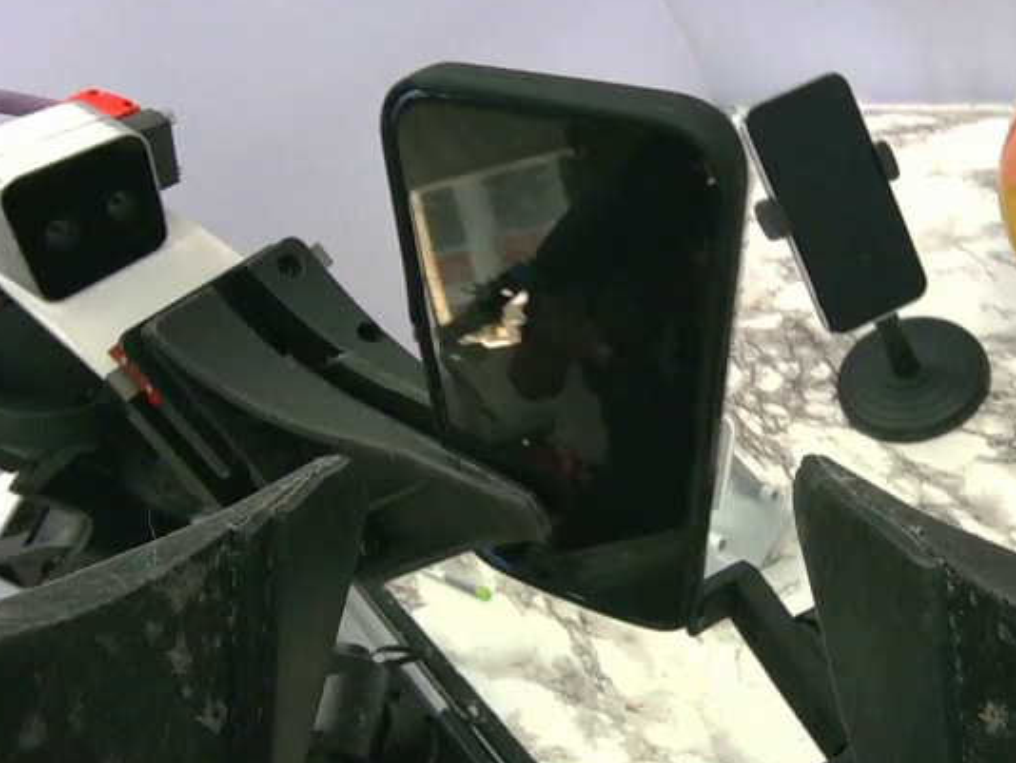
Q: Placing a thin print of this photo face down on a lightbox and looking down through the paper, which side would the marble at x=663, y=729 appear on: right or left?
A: Left
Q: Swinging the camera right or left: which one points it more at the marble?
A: Right
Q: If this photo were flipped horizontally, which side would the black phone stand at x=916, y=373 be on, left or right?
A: Left
